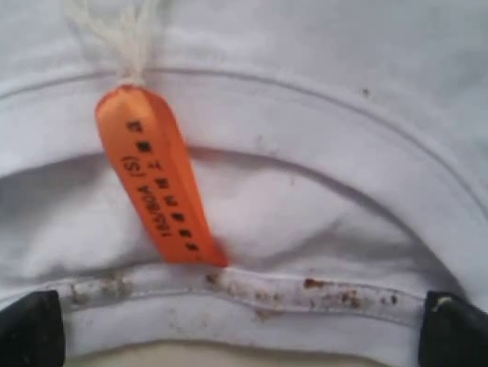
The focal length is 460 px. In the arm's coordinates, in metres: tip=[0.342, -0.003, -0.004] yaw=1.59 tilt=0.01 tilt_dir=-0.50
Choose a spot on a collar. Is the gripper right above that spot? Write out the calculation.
Collar: pixel (269, 289)
Spot straight below the gripper: (246, 302)
Offset right in the image: about 0.006 m
Offset up in the image: about 0.005 m
Image right, in the arm's axes = (cos(yaw), sin(yaw)) = (cos(1.59), sin(1.59)) = (-0.019, 1.000)
Image up, in the arm's axes = (-sin(yaw), cos(yaw)) = (-1.000, -0.019)
Move = offset right * image right + offset up * image up = 0.006 * (-0.019, 1.000) + 0.005 * (-1.000, -0.019) = (-0.005, 0.006) m
Goal = tip + move = (0.342, -0.003) + (-0.005, 0.006) = (0.337, 0.003) m
Length of the move = sqrt((-0.005)^2 + 0.006^2) = 0.008 m
Lined up (within 0.02 m)? 0.008 < 0.02, so yes
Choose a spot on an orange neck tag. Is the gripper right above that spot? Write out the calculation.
Orange neck tag: pixel (158, 176)
Spot straight below the gripper: (246, 302)
Offset right in the image: about -0.021 m
Offset up in the image: about 0.040 m
Image right, in the arm's axes = (cos(yaw), sin(yaw)) = (cos(1.59), sin(1.59)) = (-0.019, 1.000)
Image up, in the arm's axes = (-sin(yaw), cos(yaw)) = (-1.000, -0.019)
Move = offset right * image right + offset up * image up = -0.021 * (-0.019, 1.000) + 0.040 * (-1.000, -0.019) = (-0.040, -0.022) m
Goal = tip + move = (0.342, -0.003) + (-0.040, -0.022) = (0.302, -0.025) m
Length of the move = sqrt((-0.040)^2 + (-0.022)^2) = 0.046 m
Lined up (within 0.02 m)? 0.046 >= 0.02, so no
